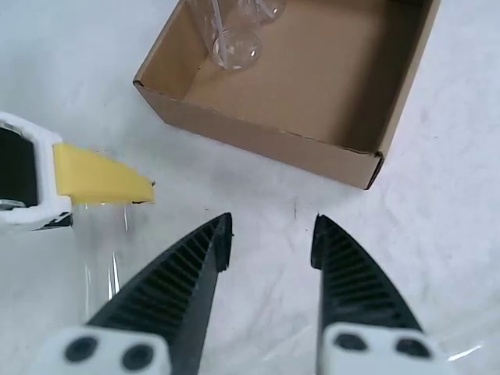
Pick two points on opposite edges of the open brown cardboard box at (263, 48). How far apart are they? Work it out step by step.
Physical size ~ 15.8 cm
Opposite edges: (169, 17), (406, 97)
Size in the image = sqrt((406 - 169)**2 + (97 - 17)**2) = 250 px
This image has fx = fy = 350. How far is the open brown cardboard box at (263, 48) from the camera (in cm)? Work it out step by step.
Distance from the camera = focal length * physical size / size in the image = 350 * 15.8 / 250 = 22.1 cm
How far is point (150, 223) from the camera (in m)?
0.24
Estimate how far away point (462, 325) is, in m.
0.19
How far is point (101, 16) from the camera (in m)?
0.33
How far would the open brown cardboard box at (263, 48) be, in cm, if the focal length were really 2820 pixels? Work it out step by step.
Distance from the camera = focal length * physical size / size in the image = 2820 * 15.8 / 250 = 178.2 cm
